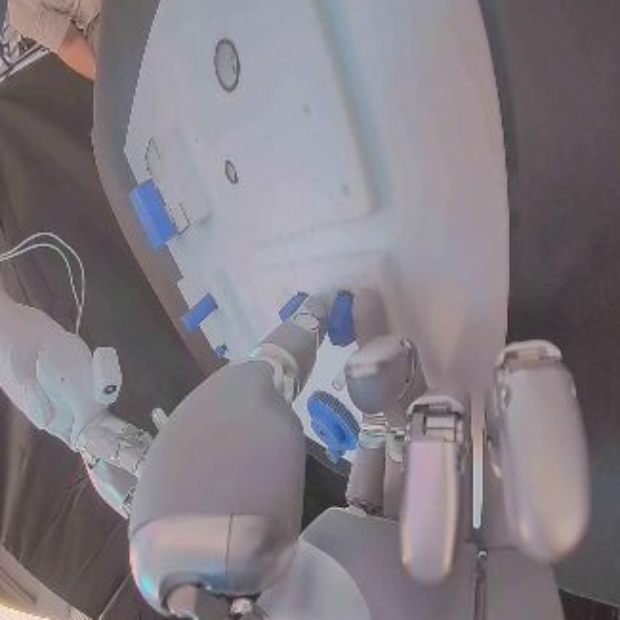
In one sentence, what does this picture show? It shows a metallic robot hand working over a pale board with blue parts on it, with a white robot arm off to the left.
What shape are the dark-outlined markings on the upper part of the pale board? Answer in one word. Oval
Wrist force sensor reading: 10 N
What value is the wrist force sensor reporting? 10 N
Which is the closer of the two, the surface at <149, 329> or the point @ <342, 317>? the point @ <342, 317>
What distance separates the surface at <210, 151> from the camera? 162 mm
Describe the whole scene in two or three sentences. A metallic grey robot hand reaches over a large pale board fitted with several blue parts. Another robot arm, white in colour, is at the left, with thin white cables near it. Dark fabric surrounds the area, and part of a person's arm shows in the top left corner.
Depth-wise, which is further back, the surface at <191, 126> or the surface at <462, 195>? the surface at <191, 126>
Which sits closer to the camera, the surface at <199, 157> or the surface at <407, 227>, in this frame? the surface at <407, 227>
